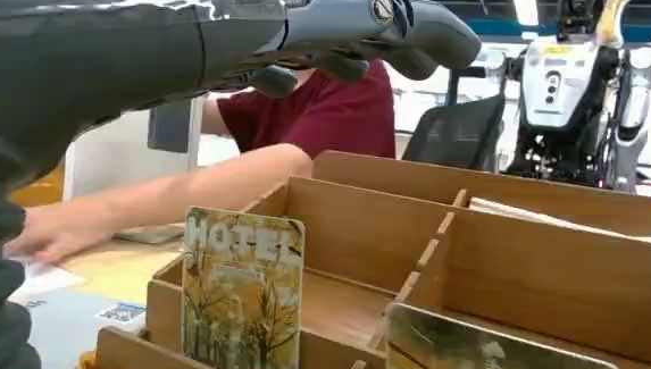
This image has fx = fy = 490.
**depth of point column 259, row 333
Answer in mm.**
170 mm.

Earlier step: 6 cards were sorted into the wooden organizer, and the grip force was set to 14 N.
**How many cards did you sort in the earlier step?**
6 cards

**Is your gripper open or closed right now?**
Your hand looks open, with the fingers extended and nothing visibly held in them.

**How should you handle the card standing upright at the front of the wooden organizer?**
Grip it gently by its edges and lift it straight up so it doesn't bend or get scratched.

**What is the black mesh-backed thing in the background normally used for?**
Sitting on

